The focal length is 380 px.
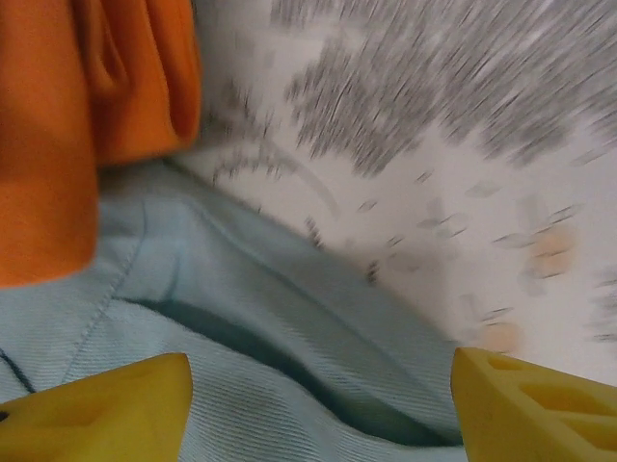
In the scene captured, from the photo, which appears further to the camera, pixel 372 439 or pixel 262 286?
pixel 262 286

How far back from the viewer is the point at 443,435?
0.12 metres

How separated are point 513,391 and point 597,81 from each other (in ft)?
0.34

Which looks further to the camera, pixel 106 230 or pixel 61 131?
pixel 106 230

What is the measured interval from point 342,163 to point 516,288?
0.07 meters

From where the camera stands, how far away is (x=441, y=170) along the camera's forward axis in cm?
12.7

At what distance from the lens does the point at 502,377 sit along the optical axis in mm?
73

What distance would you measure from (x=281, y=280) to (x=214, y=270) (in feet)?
0.09

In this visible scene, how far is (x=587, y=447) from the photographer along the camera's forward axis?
0.177 ft

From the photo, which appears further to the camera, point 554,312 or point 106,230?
point 106,230

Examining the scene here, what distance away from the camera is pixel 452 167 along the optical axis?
12.7cm

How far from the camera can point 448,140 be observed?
0.13m

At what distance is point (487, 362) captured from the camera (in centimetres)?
8.0

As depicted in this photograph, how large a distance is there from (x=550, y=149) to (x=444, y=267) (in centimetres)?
5.1

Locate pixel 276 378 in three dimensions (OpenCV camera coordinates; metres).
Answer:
(-0.012, 0.050, 0.128)

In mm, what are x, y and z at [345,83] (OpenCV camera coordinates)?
(12, -52, 132)

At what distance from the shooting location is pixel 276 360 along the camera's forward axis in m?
0.13

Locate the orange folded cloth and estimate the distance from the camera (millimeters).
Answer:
(58,125), 85 millimeters
